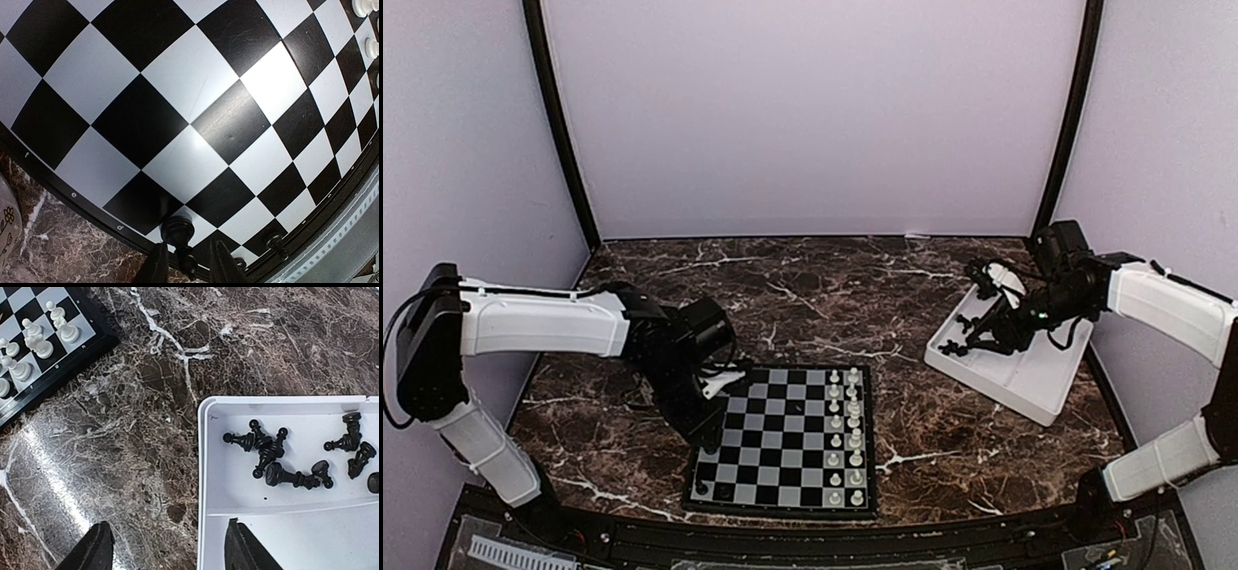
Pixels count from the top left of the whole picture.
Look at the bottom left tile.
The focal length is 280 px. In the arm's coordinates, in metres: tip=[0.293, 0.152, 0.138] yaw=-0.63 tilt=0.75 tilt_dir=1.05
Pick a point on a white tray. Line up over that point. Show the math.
White tray: at (322, 551)
Spot straight below the gripper: (184, 504)
Gap right in the picture ≈ 0.118 m
Gap up in the picture ≈ -0.049 m
Picture right, in the arm's axes = (cos(yaw), sin(yaw)) = (cos(-0.63), sin(-0.63)) = (0.808, -0.589)
Picture up, in the arm's axes = (-sin(yaw), cos(yaw)) = (0.589, 0.808)
Move = gap right · picture right + gap up · picture up = 0.118 · (0.808, -0.589) + (-0.049) · (0.589, 0.808) = (0.066, -0.109) m
Goal = tip + move = (0.293, 0.152) + (0.066, -0.109) = (0.359, 0.043) m
Length of the move = √(0.066² + (-0.109)²) = 0.127 m
Lined up already (within 0.02 m)? 0.127 ≥ 0.02, so no
